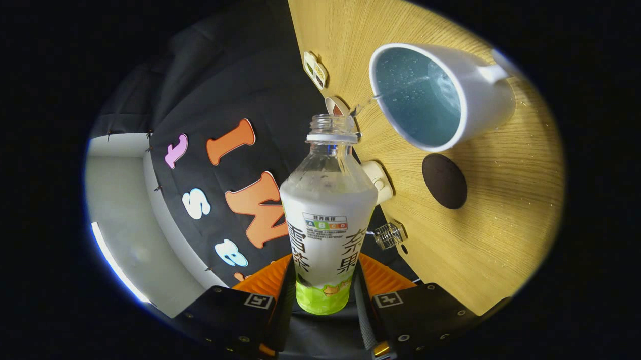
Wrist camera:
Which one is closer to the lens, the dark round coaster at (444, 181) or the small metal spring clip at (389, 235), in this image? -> the dark round coaster
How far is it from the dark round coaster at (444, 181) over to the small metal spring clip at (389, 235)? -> 13.8 in
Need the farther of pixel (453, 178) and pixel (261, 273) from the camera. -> pixel (453, 178)
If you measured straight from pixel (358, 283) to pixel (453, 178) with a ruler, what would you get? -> 8.6 in
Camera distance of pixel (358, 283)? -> 3.6 in
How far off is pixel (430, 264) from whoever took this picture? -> 15.4 in
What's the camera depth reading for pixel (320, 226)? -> 3.2 in
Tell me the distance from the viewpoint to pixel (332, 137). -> 3.3 in
